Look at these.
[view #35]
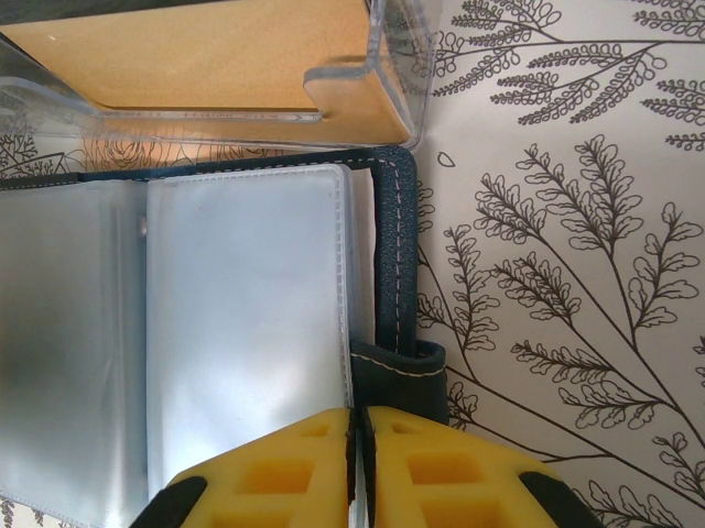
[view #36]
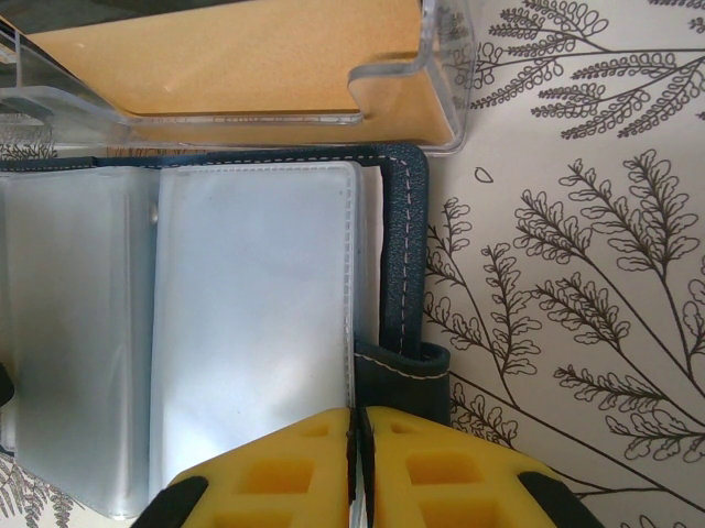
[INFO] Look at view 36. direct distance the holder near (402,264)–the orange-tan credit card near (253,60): 4.7 cm
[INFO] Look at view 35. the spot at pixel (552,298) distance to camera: 8.4 cm
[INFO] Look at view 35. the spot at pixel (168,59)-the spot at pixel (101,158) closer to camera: the spot at pixel (168,59)
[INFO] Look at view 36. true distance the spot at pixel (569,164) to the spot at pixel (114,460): 13.2 cm
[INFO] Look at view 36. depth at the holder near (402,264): 8.8 cm
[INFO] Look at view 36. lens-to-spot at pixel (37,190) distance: 12.5 cm
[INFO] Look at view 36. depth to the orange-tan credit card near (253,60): 7.7 cm
